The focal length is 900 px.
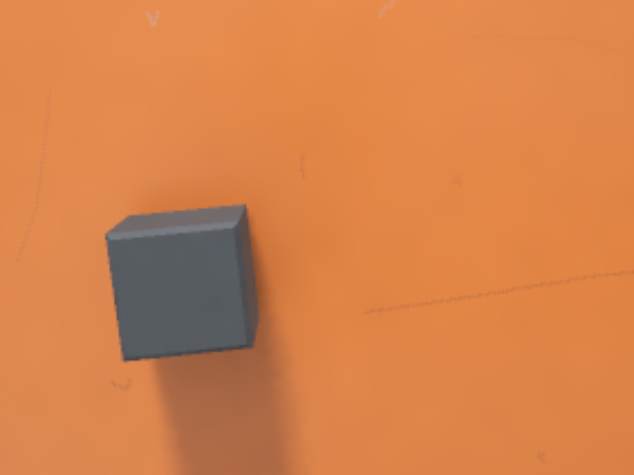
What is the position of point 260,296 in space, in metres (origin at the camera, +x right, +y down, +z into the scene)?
(-0.011, 0.012, 0.178)

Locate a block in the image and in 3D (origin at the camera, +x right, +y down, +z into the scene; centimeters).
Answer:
(184, 283), at (-2.2, 0.8, 15.4)

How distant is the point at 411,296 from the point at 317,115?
40mm

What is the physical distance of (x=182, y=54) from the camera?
16.9 cm

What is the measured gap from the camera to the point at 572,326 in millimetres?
180

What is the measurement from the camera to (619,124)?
17.3 centimetres

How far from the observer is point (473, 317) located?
0.587 feet

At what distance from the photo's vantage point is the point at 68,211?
174mm

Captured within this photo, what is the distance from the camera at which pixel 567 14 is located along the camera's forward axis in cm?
16.9

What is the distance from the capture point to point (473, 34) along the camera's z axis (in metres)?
0.169

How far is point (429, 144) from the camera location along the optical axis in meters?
0.173

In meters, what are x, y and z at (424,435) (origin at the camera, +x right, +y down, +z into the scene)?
(0.022, 0.041, 0.183)
